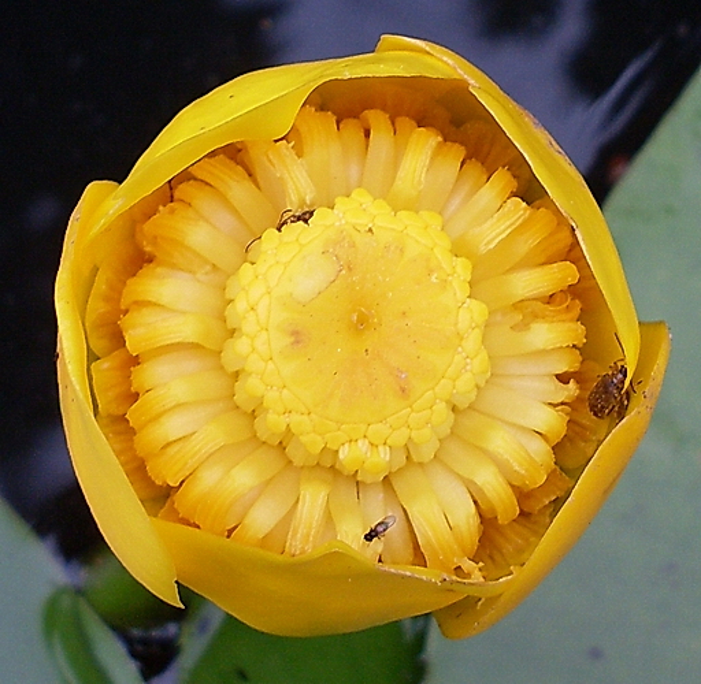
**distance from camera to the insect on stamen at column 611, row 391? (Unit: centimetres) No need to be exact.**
About 12 centimetres

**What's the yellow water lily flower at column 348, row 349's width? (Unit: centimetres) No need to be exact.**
About 4 centimetres

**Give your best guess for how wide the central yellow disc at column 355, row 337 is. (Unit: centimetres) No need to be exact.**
About 2 centimetres

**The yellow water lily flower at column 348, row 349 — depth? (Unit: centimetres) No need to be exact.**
About 12 centimetres

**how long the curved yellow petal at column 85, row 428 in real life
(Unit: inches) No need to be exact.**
About 1 inch

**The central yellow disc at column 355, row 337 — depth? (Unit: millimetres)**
About 118 millimetres

